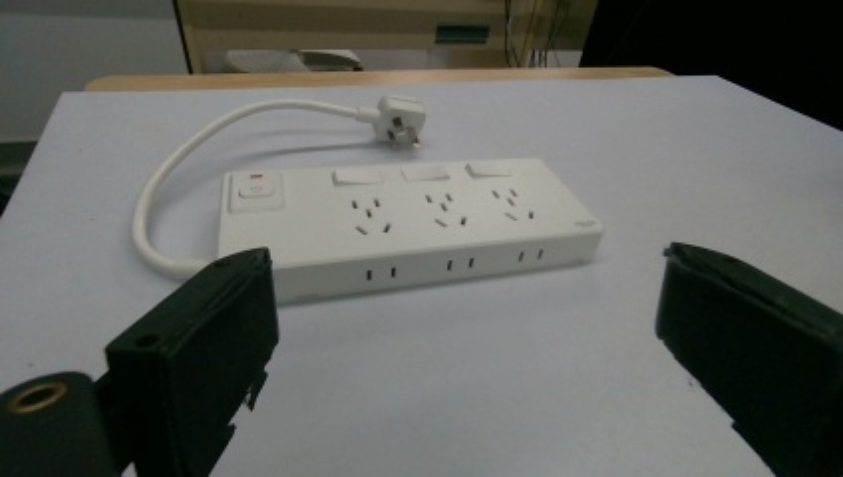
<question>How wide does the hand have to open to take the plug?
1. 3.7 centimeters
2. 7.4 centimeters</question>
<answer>1. 3.7 centimeters</answer>
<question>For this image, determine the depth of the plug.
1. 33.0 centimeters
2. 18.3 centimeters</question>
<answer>1. 33.0 centimeters</answer>
